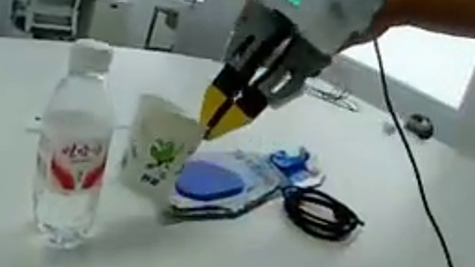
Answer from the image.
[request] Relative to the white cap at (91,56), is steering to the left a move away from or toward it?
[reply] toward
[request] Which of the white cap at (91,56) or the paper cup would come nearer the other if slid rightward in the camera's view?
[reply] the white cap
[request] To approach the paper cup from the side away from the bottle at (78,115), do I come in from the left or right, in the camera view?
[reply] right
